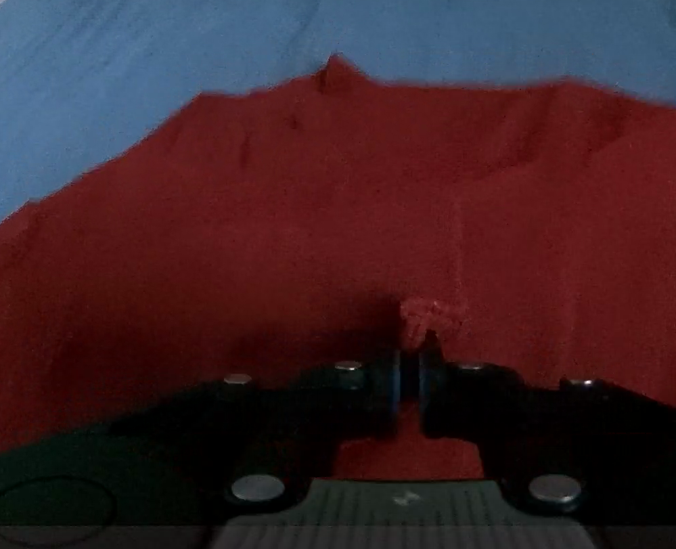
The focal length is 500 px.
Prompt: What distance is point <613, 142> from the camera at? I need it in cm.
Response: I'd estimate 19.6 cm.

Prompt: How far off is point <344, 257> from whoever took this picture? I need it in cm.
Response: Somewhere near 17.9 cm.

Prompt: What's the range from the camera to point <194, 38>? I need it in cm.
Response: 36.8 cm, roughly.

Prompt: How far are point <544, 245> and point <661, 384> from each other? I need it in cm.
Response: ~6.3 cm

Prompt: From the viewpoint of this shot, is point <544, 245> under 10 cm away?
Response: no

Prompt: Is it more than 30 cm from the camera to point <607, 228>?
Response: no

